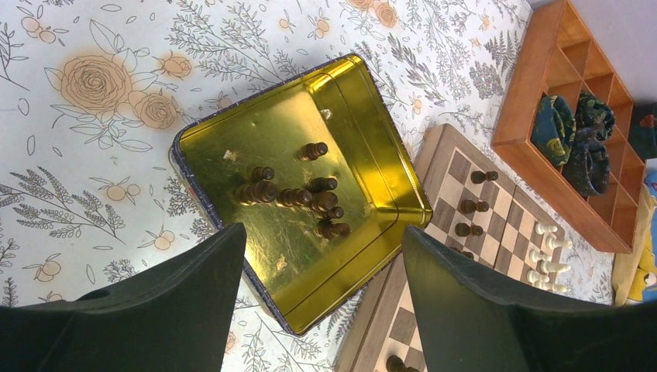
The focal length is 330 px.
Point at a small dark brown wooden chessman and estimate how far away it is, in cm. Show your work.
Position in the image: (477, 176)
Edge pixels: (471, 177), (497, 177)
Size in pixels = 497 - 471 = 26 px
Real size ≈ 2.8 cm
Depth = focal length * real size / size in pixels = 330 * 2.8 / 26 = 35.5 cm
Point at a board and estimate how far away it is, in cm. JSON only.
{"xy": [384, 335], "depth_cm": 31.4}
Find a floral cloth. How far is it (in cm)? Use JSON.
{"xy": [553, 132], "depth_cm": 40.3}
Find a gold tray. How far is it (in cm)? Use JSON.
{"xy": [307, 270], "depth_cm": 29.6}
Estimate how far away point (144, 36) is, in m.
0.25
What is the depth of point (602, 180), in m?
0.47
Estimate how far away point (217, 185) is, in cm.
26.3
